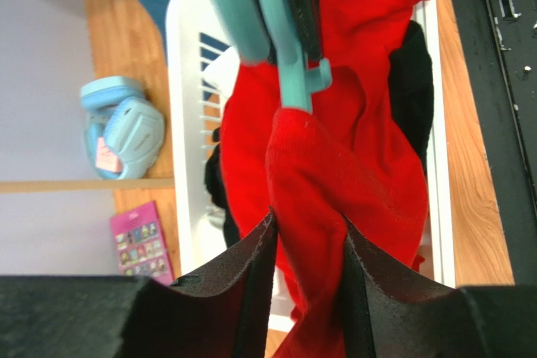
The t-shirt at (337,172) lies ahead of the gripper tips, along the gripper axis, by 15 mm.
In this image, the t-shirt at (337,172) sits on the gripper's right.
